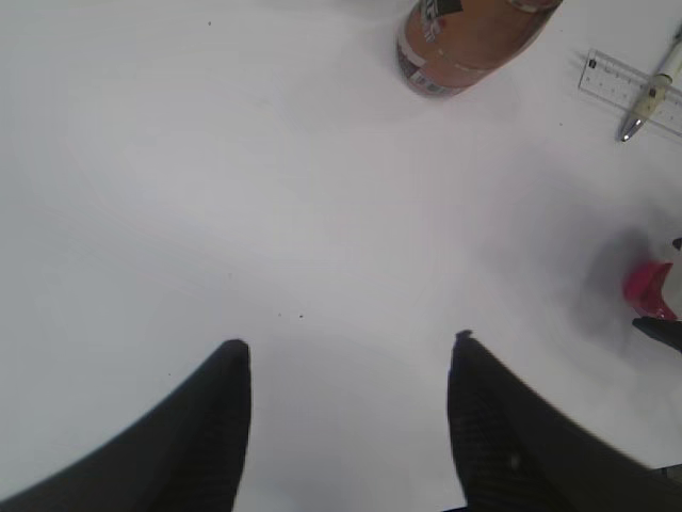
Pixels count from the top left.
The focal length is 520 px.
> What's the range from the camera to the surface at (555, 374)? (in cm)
35.2 centimeters.
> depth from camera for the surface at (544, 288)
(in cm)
35.1 centimeters.
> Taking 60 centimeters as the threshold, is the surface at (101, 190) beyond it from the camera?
No.
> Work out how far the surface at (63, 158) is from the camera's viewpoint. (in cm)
29.1 centimeters.
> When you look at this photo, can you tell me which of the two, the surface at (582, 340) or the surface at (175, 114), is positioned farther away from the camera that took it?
The surface at (582, 340).
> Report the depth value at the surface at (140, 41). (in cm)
29.9 centimeters.
